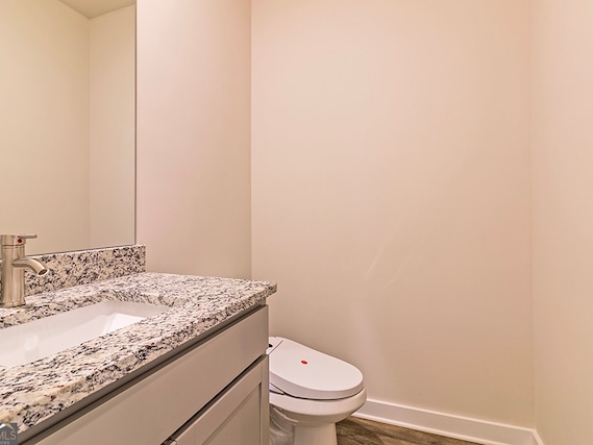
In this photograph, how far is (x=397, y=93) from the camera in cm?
176

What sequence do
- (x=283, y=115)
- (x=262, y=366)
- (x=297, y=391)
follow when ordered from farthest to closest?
1. (x=283, y=115)
2. (x=297, y=391)
3. (x=262, y=366)

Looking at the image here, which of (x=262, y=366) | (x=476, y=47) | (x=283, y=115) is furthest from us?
(x=283, y=115)

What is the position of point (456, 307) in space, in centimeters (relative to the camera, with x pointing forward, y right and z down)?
(168, 83, 44)

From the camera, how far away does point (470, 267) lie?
1.67 meters

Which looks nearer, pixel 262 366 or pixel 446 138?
pixel 262 366

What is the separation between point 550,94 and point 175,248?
66.7 inches

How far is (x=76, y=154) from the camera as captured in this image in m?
0.99

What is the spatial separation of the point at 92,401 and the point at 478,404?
72.0 inches

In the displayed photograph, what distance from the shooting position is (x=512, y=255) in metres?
1.61

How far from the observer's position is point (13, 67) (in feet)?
2.67

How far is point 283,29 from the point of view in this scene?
6.45 ft

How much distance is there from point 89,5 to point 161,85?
1.07 feet

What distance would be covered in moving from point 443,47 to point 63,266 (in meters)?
1.94

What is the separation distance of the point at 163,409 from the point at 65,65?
3.35 feet

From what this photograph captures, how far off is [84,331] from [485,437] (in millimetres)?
1879

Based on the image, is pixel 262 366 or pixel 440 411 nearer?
pixel 262 366

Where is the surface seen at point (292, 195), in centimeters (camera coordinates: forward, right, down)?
(195, -3, -17)

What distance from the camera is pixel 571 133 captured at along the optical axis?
1199 mm

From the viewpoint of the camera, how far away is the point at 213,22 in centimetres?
164

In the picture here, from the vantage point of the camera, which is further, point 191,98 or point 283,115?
point 283,115

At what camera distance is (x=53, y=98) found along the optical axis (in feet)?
3.01

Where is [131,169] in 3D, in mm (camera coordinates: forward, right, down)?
(1162, -615, -198)
